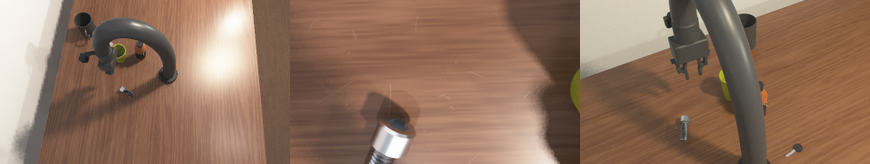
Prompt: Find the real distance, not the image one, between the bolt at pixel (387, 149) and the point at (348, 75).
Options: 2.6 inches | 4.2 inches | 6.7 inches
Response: 2.6 inches

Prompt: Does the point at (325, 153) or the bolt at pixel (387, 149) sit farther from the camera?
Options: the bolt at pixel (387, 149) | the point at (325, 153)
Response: the point at (325, 153)

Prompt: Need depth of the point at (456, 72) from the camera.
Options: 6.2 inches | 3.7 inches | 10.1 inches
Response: 10.1 inches

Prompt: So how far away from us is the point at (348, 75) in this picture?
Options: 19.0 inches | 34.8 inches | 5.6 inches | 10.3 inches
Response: 10.3 inches

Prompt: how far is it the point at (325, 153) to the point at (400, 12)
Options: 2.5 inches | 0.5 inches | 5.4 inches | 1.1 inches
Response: 5.4 inches

